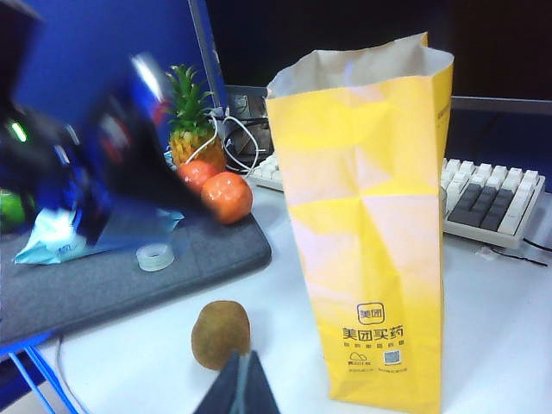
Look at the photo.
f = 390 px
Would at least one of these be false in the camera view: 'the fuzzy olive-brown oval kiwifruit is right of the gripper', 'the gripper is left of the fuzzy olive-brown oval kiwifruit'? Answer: yes
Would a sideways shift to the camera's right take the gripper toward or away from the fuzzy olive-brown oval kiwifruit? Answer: away from
